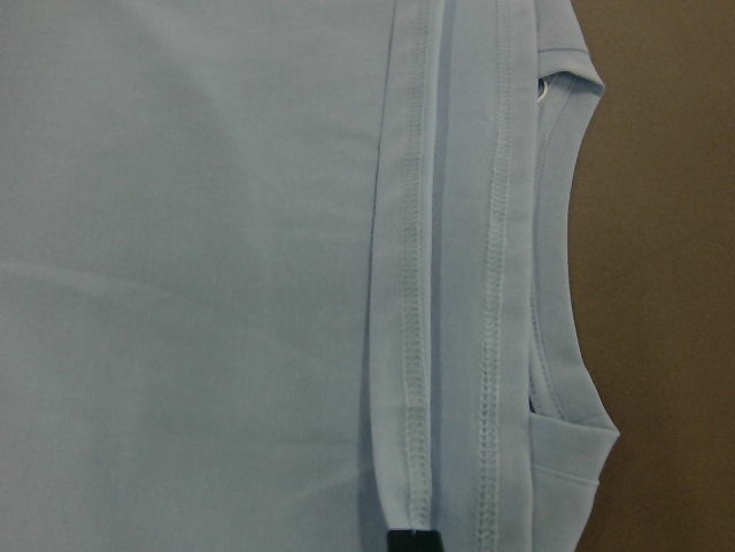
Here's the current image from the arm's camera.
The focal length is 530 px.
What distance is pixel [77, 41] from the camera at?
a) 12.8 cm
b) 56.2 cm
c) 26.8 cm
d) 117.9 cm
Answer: c) 26.8 cm
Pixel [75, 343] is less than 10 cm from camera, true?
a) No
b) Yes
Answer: a) No
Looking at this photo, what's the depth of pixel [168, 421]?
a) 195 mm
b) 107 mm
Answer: a) 195 mm
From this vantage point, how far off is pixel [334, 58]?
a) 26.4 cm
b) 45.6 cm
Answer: a) 26.4 cm
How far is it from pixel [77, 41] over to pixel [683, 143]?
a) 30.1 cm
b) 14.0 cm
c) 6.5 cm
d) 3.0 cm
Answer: a) 30.1 cm
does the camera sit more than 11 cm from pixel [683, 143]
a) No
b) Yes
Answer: b) Yes
